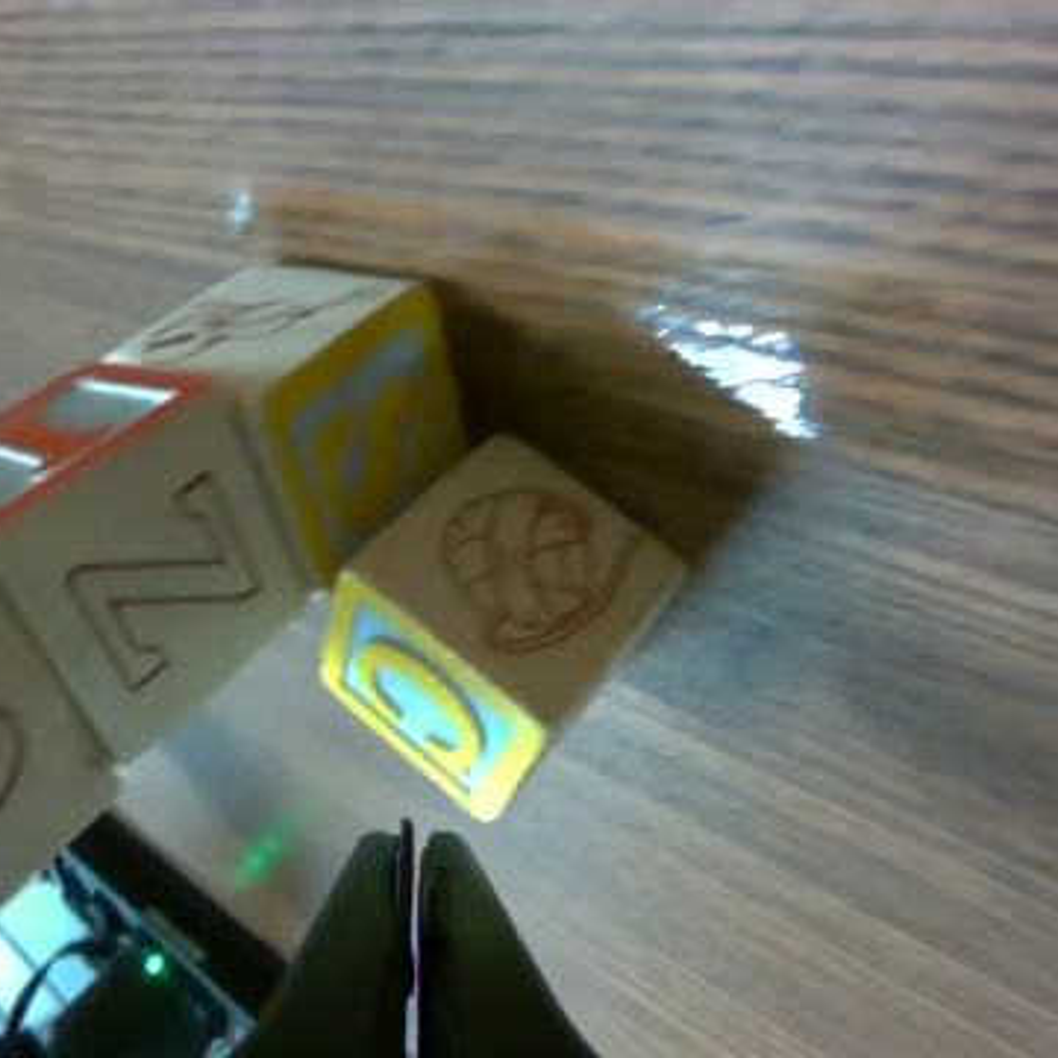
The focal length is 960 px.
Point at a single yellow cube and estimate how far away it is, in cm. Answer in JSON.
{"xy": [498, 630], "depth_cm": 10.3}
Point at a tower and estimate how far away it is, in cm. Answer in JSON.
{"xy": [74, 556], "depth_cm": 9.0}
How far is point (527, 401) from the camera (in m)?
0.116
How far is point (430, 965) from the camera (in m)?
0.072
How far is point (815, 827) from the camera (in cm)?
12.7
